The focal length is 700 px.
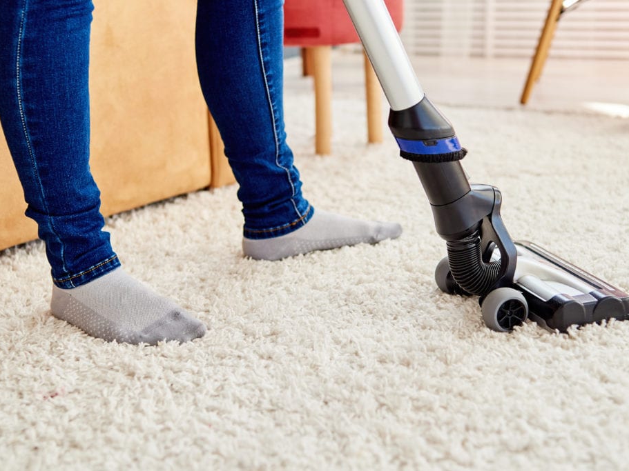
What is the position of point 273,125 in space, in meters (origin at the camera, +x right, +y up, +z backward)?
(-0.06, 0.15, -0.94)

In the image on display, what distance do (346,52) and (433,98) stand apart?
1.61 m

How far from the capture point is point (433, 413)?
0.60 meters

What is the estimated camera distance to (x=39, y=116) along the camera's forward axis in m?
0.70

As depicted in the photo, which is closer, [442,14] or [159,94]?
[159,94]

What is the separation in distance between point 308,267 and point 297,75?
7.09ft

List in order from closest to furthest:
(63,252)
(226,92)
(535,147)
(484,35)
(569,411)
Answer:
(569,411) → (63,252) → (226,92) → (535,147) → (484,35)

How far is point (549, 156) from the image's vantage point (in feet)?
4.94

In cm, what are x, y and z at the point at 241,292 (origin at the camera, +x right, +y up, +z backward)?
(-9, -7, -90)

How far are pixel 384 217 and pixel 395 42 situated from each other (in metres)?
0.51

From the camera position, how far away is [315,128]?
1.81 m

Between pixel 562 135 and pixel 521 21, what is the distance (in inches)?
77.7

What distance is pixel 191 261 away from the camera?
1027 millimetres

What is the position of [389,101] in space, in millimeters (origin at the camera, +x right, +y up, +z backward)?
(76, 136, -711)

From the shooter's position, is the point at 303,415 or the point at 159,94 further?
the point at 159,94

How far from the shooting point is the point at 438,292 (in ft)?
2.83

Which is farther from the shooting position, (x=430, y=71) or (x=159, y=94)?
(x=430, y=71)

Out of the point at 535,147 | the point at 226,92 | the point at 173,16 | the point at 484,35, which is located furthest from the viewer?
the point at 484,35

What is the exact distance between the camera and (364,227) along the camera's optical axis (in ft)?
3.43

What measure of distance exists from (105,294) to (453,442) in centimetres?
42

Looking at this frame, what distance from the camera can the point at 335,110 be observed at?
2.17 m

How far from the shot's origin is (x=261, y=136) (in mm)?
938

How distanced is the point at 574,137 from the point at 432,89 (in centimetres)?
93
